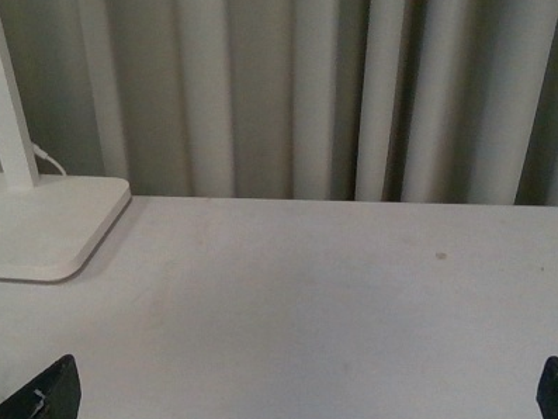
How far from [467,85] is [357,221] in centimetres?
15.9

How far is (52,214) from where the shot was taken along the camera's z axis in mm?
488

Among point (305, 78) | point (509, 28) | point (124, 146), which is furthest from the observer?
point (124, 146)

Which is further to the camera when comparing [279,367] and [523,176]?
[523,176]

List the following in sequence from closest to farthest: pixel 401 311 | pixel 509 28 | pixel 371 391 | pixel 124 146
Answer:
pixel 371 391, pixel 401 311, pixel 509 28, pixel 124 146

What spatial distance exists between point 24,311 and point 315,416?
228 millimetres

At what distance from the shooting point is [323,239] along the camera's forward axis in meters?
0.488

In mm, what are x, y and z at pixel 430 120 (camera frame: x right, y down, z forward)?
(137, -80, 520)

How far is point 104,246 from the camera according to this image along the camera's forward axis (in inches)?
18.88

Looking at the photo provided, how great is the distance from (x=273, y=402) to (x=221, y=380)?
3.7 cm

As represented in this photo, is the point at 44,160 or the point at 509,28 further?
the point at 44,160

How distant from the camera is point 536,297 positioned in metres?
0.411

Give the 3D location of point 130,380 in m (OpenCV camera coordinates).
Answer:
(-0.092, 0.105, 0.334)

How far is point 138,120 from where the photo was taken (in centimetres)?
58.0

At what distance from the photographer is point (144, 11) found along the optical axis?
1.753ft

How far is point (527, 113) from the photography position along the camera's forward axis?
1.646ft

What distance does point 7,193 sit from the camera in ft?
1.734

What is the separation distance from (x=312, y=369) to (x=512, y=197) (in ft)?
1.000

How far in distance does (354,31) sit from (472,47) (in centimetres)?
10.4

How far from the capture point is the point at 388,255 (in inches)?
18.31

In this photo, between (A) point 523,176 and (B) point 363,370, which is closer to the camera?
(B) point 363,370

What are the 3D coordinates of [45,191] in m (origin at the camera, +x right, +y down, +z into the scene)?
(-0.225, -0.017, 0.531)

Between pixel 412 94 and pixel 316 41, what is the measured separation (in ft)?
0.342
